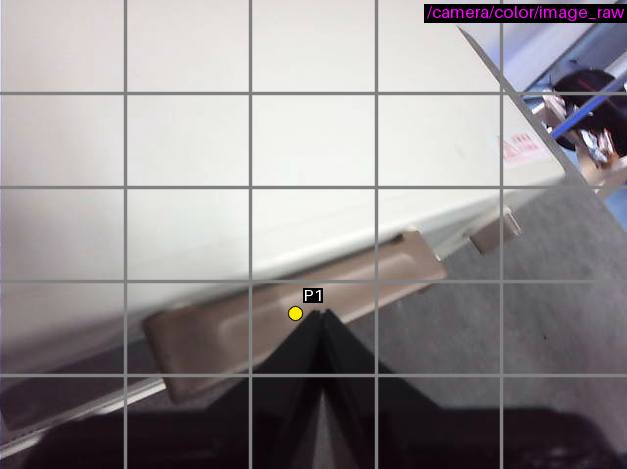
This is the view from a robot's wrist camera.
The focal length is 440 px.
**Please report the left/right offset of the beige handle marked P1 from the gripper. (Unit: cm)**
left 1.1 cm

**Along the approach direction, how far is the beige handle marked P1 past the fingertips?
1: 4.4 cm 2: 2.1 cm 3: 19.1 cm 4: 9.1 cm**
1

